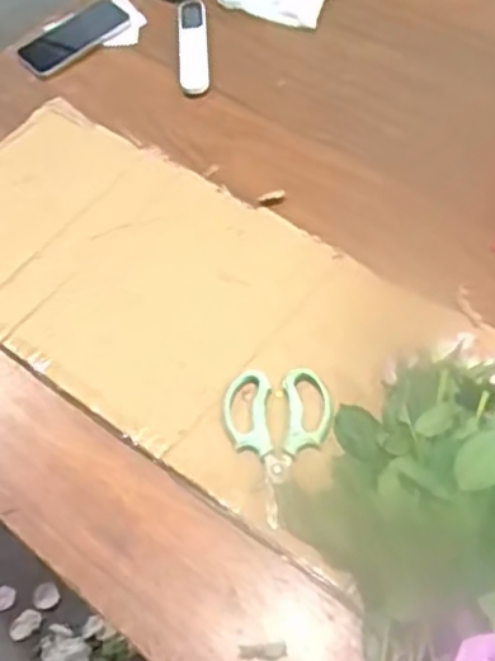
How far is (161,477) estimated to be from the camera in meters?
0.697

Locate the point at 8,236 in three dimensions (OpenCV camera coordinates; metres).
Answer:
(-0.278, -0.107, 0.903)

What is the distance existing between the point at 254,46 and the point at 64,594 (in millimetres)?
968

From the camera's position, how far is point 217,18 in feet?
3.939

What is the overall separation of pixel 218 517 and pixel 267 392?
0.441 ft

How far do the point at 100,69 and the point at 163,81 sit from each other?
104 mm

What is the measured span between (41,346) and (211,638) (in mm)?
373

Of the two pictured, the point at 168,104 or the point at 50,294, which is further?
the point at 168,104

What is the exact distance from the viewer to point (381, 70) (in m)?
1.112

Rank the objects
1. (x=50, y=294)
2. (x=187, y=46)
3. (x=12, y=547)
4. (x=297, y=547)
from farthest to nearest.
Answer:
(x=12, y=547), (x=187, y=46), (x=50, y=294), (x=297, y=547)

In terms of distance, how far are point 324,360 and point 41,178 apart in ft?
1.459

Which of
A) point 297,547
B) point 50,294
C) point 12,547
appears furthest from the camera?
point 12,547

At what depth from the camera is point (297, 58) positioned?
3.653ft

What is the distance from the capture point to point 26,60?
1151 millimetres

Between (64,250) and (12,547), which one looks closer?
(64,250)

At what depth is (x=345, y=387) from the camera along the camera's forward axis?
729mm

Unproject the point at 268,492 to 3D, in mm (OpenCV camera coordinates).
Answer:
(19, 146, 671)

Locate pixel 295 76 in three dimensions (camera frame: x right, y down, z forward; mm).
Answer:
(65, -343, 1087)

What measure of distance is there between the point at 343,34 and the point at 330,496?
0.786 m

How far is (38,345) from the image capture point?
0.822m

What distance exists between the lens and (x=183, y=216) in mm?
937

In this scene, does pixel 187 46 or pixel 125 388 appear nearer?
pixel 125 388

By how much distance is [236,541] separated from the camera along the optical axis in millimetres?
652
